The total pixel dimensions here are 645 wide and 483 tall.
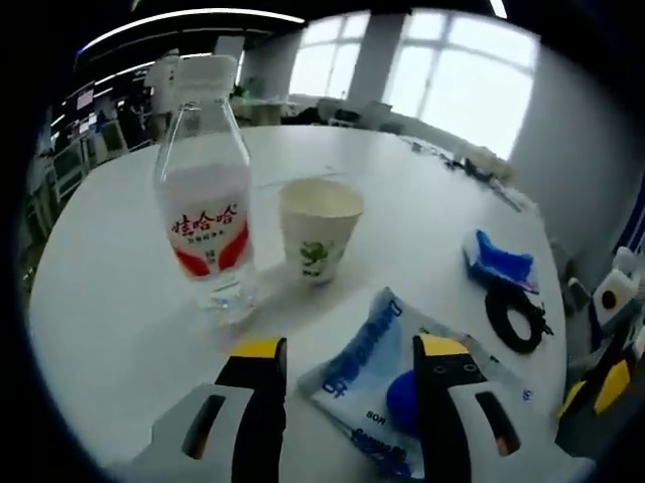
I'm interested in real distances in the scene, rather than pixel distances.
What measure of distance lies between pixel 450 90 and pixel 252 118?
10.413 feet

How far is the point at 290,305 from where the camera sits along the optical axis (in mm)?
178

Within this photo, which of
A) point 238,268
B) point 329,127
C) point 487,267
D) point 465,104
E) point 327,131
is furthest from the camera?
point 465,104

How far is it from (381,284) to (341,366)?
0.367 feet

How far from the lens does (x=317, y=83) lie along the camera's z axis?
9.544ft

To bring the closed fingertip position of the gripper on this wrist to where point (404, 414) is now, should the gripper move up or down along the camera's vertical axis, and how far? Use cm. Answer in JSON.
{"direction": "down", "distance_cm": 5.8}

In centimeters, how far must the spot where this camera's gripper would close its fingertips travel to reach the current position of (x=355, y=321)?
5.8

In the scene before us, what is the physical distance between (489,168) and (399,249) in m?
1.412

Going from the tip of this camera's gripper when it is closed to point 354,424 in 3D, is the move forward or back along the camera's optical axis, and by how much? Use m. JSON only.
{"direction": "back", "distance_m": 0.022}

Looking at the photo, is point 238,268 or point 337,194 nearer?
point 238,268

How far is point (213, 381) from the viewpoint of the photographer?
0.357 feet

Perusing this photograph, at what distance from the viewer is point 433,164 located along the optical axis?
820 mm

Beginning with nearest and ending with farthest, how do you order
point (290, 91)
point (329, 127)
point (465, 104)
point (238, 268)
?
point (238, 268)
point (329, 127)
point (465, 104)
point (290, 91)

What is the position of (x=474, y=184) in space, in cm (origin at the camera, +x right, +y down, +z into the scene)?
(56.5, -27.7, 77.2)

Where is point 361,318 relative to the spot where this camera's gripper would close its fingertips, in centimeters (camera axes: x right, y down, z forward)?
(1.9, 1.2, 5.9)

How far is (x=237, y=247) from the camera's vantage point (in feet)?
0.359

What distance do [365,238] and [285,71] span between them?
16.026ft

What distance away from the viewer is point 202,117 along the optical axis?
0.065 meters

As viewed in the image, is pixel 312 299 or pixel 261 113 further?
pixel 261 113

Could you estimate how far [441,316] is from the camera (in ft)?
0.660

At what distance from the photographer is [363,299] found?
201mm

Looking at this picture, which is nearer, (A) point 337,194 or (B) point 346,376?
(B) point 346,376

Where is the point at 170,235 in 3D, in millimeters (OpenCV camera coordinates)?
(-88, -7, 83)

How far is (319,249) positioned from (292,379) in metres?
0.103

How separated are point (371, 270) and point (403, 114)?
8.968 ft

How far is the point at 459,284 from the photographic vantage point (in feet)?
0.811

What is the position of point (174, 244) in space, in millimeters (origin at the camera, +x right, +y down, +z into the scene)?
(-88, -2, 86)
